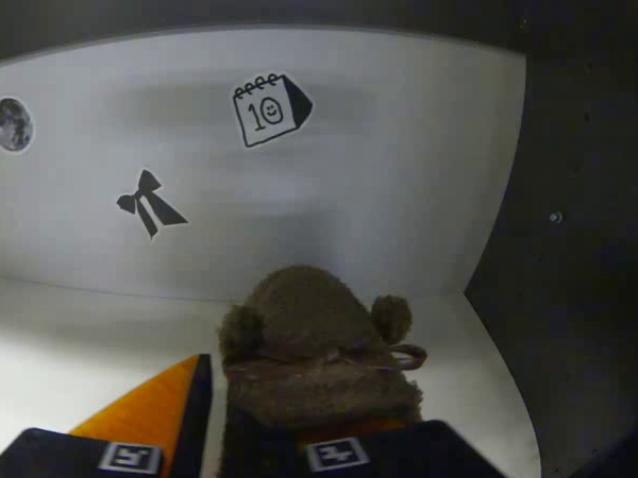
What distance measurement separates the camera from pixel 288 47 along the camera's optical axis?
0.481 feet

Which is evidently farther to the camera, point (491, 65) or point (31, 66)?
point (491, 65)

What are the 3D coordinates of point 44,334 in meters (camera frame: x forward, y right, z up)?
(0.172, -0.184, -0.085)

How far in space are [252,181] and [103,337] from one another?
6.13 inches

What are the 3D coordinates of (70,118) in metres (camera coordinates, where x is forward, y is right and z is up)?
(0.144, -0.139, 0.078)

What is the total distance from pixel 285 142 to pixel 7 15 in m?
0.20

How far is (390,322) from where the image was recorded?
131mm

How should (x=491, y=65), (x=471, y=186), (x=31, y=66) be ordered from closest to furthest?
1. (x=31, y=66)
2. (x=491, y=65)
3. (x=471, y=186)

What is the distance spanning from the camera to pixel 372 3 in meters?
0.14

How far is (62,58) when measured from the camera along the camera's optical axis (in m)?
0.12

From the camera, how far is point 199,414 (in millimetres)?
95

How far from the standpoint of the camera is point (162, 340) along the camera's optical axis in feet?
0.65

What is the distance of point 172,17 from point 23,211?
18.3 cm

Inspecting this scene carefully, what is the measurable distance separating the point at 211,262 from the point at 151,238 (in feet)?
0.14

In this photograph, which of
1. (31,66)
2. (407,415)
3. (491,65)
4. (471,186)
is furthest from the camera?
(471,186)

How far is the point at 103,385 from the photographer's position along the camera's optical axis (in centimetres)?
15.5

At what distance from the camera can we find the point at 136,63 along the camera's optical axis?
0.445ft

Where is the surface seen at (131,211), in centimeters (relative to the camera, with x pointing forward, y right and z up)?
(18.6, -11.5, 1.7)

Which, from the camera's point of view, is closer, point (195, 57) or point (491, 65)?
point (195, 57)

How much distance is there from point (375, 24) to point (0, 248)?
327 mm

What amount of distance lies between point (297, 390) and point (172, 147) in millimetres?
151

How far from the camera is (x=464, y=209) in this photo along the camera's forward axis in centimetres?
22.1
